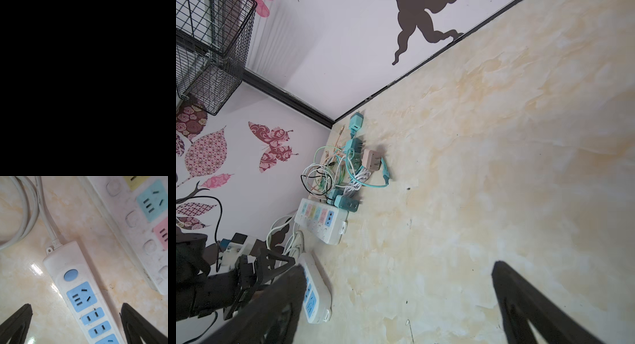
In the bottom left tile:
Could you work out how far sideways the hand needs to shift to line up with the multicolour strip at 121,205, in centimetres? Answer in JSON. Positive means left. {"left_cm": -5.7}
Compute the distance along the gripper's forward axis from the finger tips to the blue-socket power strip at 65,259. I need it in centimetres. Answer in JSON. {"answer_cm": 4.7}
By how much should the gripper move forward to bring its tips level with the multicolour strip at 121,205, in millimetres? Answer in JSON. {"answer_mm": 66}
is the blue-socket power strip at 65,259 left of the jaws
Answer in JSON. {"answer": true}
